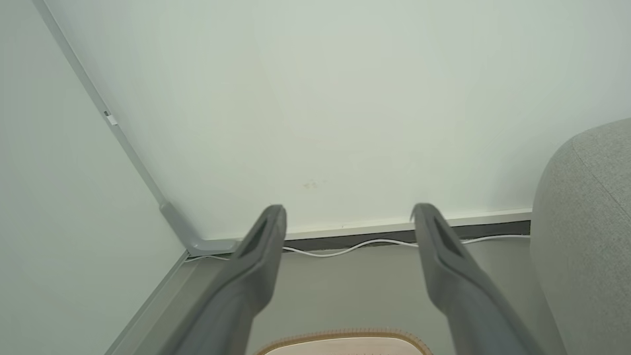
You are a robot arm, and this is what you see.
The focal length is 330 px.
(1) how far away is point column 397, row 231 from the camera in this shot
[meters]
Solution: Somewhere near 0.720 meters.
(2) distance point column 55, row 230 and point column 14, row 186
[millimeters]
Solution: About 97 millimeters apart.
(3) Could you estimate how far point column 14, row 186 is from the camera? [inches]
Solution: Roughly 21.8 inches from the viewpoint.
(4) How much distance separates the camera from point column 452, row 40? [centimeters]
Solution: Depth: 50.6 centimeters.
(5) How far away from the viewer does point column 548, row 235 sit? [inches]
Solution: Looks like 16.1 inches.
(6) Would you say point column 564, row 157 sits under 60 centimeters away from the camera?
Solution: Yes.
